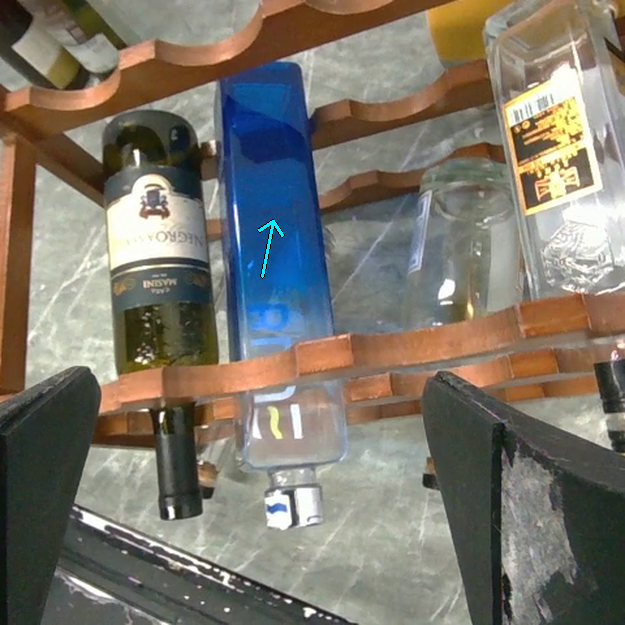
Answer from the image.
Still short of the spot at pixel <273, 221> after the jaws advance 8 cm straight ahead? Yes.
